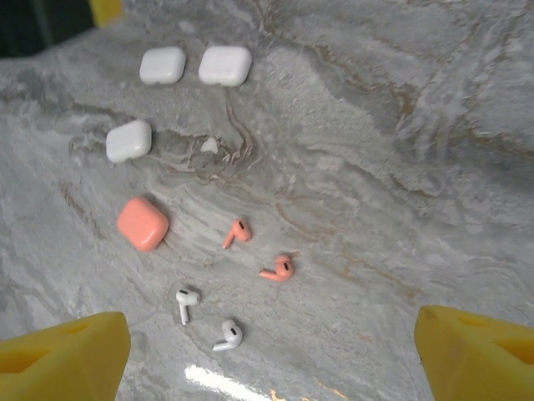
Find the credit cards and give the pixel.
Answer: No credit cards in view.
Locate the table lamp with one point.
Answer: Not found.
Is there a pink case in view?
Answer: Yes.
